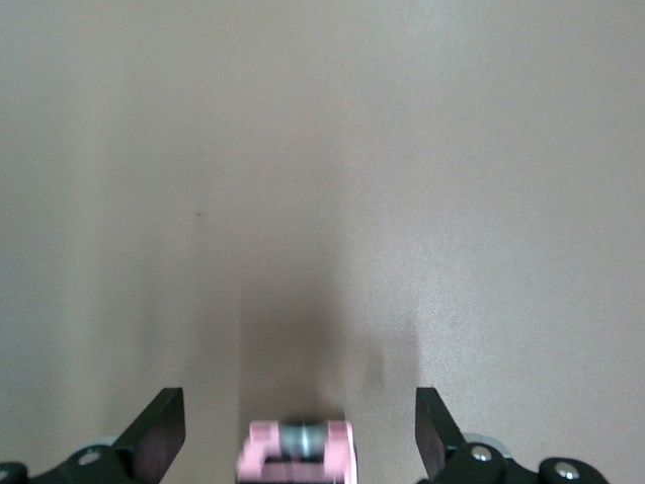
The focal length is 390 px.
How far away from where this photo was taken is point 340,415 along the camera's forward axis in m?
0.184

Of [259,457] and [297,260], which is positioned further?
[297,260]

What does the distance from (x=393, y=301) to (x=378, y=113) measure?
0.312 feet

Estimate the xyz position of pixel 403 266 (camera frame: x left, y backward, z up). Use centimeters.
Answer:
(-3.9, -19.1, -1.2)

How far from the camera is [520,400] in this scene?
17.9 cm

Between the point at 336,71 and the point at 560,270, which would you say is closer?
the point at 560,270

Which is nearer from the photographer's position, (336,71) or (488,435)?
(488,435)

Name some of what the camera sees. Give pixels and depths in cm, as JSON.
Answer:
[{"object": "jeep", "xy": [296, 452], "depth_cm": 16.6}]

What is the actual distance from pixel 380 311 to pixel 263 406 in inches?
2.85

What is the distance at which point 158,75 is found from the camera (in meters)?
0.212

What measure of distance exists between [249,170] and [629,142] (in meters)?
0.188

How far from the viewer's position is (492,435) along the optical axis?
177mm

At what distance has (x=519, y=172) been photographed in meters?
0.192

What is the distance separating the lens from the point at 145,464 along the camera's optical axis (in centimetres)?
11.8

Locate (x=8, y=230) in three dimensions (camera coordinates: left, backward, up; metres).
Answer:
(0.166, -0.206, 0.006)

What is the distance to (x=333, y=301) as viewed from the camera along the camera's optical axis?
0.191m

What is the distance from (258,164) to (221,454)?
5.63 inches

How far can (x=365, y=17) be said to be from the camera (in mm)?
208
